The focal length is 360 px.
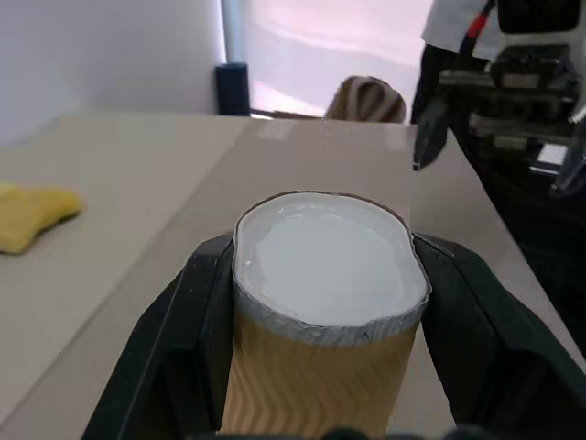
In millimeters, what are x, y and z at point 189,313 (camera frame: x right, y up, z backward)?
(-19, -17, -65)

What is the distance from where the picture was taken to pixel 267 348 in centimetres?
7.8

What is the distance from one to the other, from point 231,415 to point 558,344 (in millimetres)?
79

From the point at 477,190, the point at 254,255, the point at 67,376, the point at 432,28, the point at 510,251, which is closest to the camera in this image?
the point at 254,255

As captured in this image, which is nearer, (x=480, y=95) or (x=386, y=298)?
(x=386, y=298)

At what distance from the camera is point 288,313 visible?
0.239ft

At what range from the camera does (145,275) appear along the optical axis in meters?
0.349

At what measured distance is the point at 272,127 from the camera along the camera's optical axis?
717mm

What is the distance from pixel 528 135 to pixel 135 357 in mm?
251

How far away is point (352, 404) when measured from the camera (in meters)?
0.083

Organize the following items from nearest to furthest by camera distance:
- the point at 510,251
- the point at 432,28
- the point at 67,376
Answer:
1. the point at 67,376
2. the point at 510,251
3. the point at 432,28

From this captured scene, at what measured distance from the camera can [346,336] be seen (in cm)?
7.2

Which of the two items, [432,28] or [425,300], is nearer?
[425,300]

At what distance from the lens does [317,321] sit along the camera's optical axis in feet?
0.236

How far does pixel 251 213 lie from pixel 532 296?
31.1 centimetres

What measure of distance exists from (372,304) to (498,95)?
20.7 centimetres

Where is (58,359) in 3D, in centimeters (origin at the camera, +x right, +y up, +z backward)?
(-17.7, -10.5, -26.8)

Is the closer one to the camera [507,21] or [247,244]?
[247,244]

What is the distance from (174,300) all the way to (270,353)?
24mm

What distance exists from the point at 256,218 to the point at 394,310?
4.6 cm

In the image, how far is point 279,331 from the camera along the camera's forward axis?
0.074 metres

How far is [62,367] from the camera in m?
0.262

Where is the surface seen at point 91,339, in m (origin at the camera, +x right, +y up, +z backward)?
(-0.161, -0.094, -0.284)
